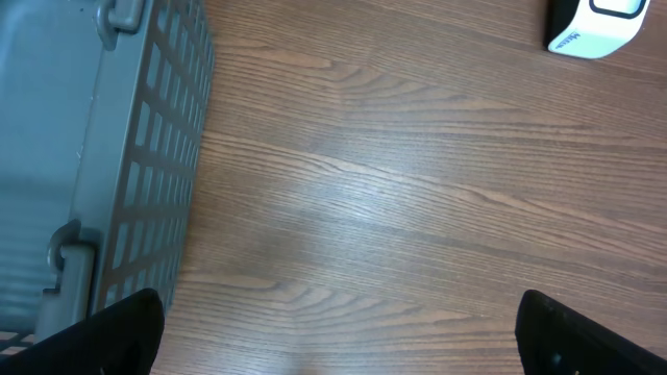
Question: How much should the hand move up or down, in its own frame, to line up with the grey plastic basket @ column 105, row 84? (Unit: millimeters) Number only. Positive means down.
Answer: -46

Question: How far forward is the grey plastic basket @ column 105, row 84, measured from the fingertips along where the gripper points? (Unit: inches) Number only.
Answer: 3.7

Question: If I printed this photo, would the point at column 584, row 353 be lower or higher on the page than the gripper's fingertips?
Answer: lower

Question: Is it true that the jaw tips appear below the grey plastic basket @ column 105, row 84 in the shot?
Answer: yes

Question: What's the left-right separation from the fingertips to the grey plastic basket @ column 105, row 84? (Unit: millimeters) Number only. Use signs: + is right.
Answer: -109

